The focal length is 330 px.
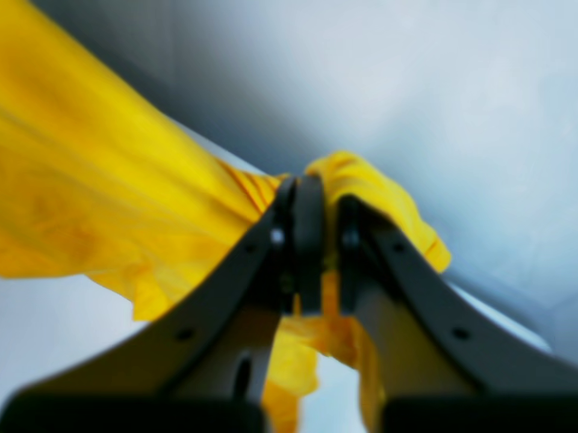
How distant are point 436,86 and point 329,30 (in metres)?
0.174

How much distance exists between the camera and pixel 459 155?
1.611ft

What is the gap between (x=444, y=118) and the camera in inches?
18.40

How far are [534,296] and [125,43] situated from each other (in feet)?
3.061

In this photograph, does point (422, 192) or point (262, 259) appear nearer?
point (262, 259)

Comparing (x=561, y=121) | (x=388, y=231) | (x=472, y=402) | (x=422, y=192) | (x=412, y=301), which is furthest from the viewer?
(x=422, y=192)

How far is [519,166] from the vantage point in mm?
460

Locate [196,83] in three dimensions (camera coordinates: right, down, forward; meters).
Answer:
(-0.172, -0.252, 0.646)

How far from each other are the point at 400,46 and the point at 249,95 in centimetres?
27.8

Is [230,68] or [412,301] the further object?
[230,68]

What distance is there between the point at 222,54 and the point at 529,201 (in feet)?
1.846

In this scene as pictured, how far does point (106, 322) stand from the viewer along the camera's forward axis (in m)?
0.457

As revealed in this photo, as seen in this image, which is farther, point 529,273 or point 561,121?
point 529,273

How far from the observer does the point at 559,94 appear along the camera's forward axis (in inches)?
15.16

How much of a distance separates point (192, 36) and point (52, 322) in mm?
480

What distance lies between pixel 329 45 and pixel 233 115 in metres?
0.240

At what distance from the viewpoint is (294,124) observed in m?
0.598

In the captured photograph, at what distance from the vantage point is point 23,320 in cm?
43.8

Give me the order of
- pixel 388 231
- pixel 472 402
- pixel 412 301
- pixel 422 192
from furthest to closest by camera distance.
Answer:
pixel 422 192 → pixel 388 231 → pixel 412 301 → pixel 472 402

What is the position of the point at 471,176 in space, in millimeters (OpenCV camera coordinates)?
(295, -65, 503)

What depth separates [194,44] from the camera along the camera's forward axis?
1.946 feet

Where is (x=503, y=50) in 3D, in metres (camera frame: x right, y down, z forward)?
(0.270, -0.210, 0.386)

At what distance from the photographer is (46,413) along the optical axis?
0.041 metres
